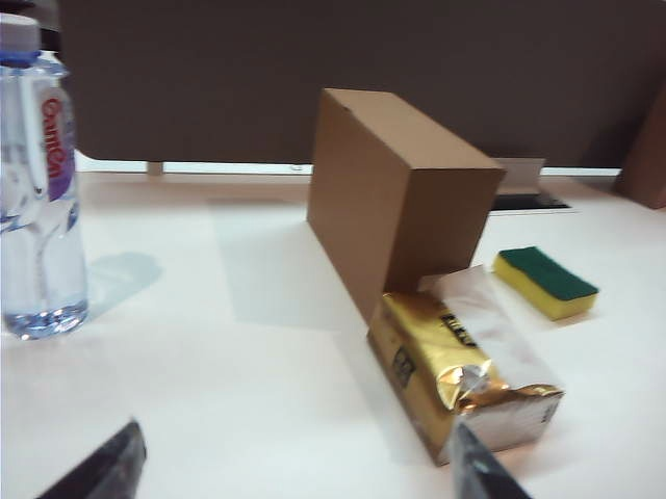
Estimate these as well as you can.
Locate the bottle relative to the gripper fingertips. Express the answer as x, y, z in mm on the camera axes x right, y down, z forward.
(-222, -9, 275)
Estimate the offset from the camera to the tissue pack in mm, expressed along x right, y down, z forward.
(75, 94, 345)
